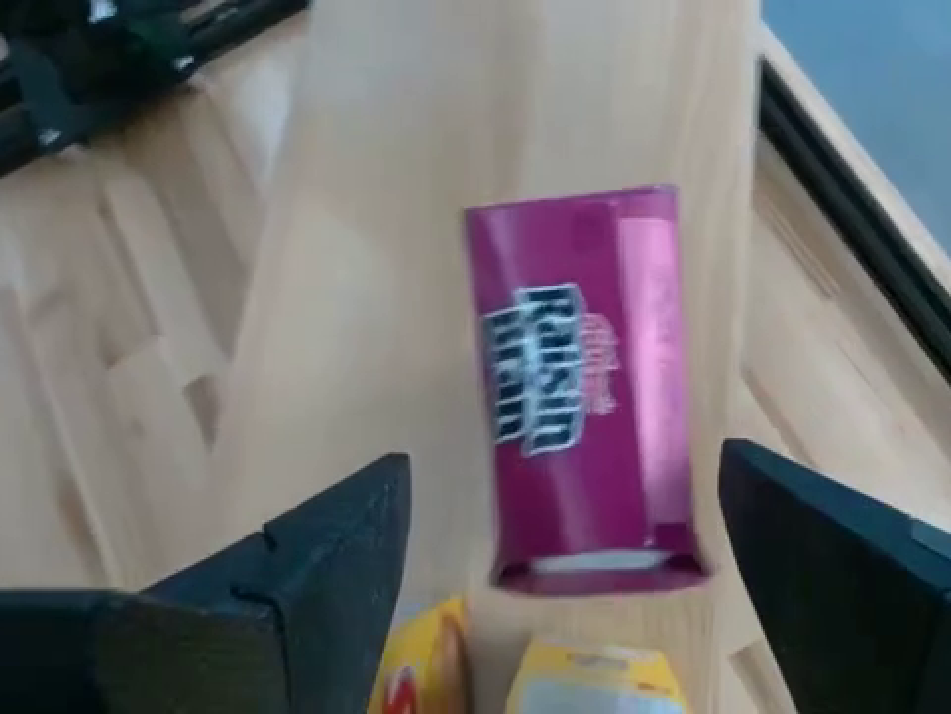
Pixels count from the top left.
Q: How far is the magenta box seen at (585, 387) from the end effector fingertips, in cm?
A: 1.5 centimeters
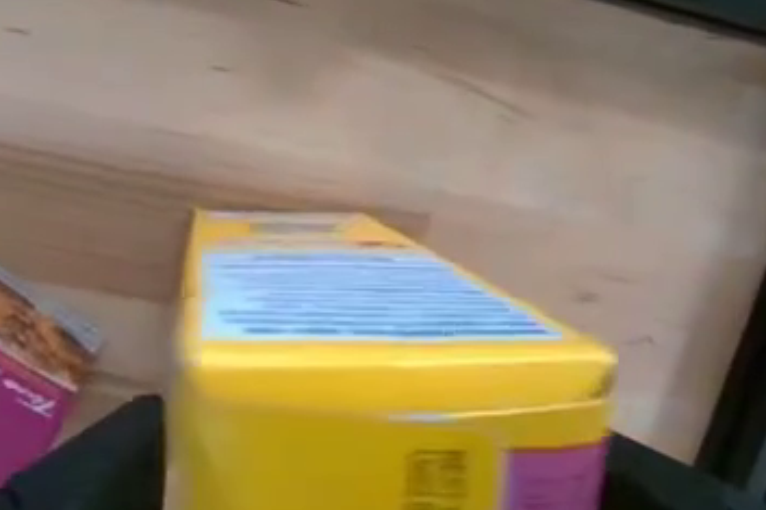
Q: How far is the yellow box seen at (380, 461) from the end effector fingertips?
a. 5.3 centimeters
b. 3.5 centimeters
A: b
